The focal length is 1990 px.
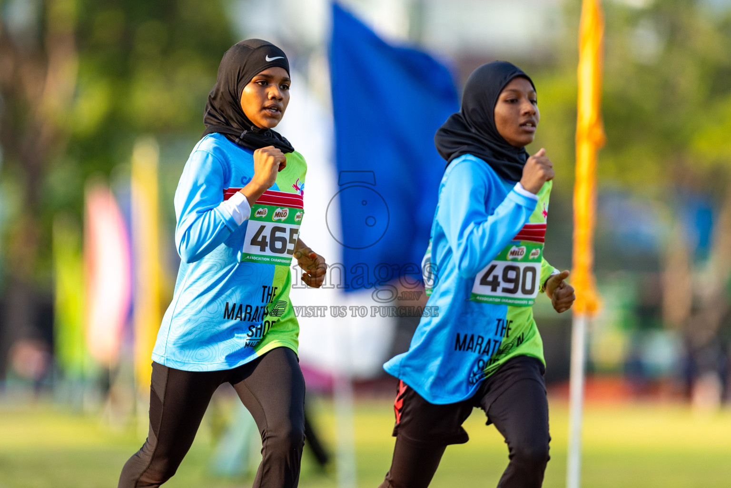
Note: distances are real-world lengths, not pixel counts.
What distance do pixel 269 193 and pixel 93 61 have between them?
52.5 m

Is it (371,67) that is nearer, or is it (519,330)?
(519,330)

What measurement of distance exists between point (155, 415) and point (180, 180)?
926mm

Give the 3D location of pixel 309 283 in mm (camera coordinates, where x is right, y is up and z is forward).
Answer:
(-247, -176, 8805)

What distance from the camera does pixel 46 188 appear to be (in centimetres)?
6247

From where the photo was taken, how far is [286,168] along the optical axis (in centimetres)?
809

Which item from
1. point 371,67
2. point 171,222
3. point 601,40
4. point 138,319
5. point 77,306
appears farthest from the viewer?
point 171,222

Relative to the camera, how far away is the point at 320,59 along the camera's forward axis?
2514cm

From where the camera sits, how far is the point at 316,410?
3937cm

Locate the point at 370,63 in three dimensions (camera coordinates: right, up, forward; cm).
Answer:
(4, 161, 1783)

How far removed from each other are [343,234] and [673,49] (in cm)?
4198

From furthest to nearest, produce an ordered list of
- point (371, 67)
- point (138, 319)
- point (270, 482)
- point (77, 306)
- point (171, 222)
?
point (171, 222)
point (77, 306)
point (138, 319)
point (371, 67)
point (270, 482)

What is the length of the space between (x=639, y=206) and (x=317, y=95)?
52037 millimetres

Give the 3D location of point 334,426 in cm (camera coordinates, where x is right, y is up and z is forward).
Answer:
(-54, -317, 3472)

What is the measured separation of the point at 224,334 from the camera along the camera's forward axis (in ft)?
25.2

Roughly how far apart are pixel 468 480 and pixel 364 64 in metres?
4.00

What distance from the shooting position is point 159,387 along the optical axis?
7762 millimetres

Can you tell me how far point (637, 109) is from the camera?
54.4m

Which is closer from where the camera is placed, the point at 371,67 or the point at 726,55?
the point at 371,67

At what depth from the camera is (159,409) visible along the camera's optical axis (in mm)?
7719

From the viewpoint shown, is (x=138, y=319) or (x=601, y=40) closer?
(x=601, y=40)

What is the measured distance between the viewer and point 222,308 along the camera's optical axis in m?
7.70

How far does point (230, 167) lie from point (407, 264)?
8.36m
